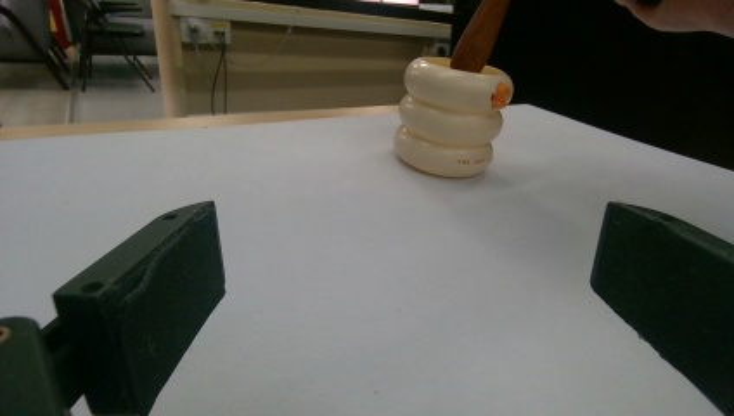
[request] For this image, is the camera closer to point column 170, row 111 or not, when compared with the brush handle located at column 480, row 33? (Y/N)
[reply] N.
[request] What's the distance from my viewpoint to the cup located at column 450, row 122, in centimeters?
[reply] 34.0 centimeters.
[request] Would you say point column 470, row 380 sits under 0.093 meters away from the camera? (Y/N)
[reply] N.
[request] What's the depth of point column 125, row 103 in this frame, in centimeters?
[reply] 252.8 centimeters.
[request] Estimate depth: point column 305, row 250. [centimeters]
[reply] 24.6 centimeters.
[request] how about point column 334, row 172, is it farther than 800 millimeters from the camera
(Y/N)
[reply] N.
